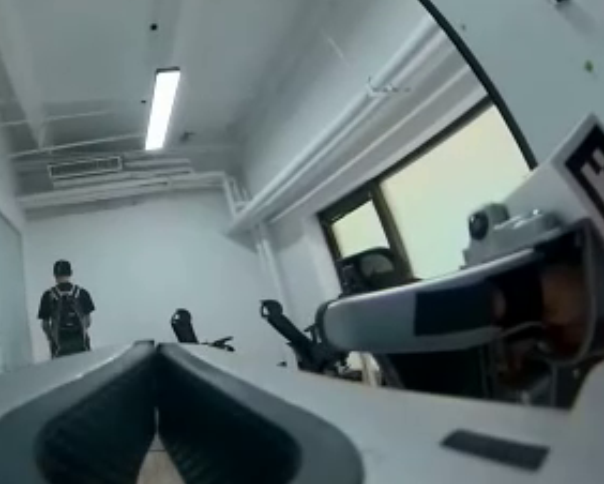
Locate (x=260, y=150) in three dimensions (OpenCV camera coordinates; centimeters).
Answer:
(-48.1, -114.1, 403.3)

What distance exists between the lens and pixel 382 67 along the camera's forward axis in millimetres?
2230

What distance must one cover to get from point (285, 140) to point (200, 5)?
5.866 feet

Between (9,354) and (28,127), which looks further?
(28,127)

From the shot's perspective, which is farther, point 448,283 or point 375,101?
point 375,101

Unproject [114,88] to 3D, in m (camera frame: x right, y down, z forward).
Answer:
(-1.758, -1.527, 2.573)

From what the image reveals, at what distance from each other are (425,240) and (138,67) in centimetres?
322.3

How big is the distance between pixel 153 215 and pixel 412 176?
2975 millimetres

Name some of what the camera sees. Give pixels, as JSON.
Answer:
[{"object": "person", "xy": [63, 309]}]

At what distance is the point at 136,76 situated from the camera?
2.558 meters

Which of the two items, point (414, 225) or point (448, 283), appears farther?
point (414, 225)

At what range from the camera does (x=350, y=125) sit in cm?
265.1

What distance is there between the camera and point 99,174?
123.13 inches

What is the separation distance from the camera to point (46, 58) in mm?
1837

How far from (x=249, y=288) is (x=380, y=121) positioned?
2655 mm

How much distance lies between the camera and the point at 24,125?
7.543 feet

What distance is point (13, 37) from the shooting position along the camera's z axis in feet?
4.674

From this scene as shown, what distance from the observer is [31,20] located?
1.460m
